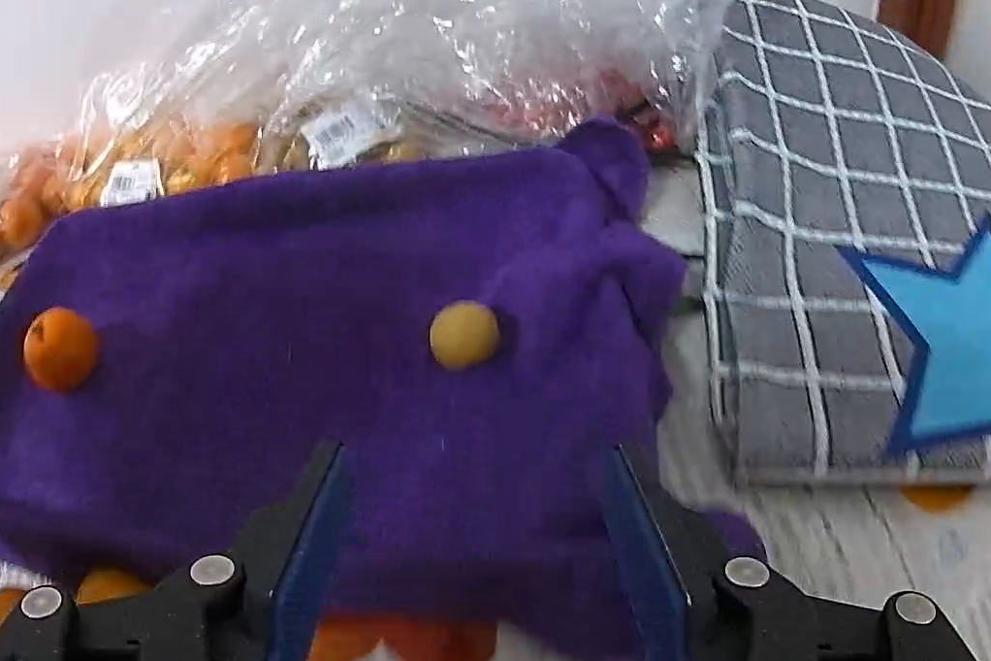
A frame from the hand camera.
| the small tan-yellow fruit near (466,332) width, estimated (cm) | 3 |
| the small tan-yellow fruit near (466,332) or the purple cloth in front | small tan-yellow fruit |
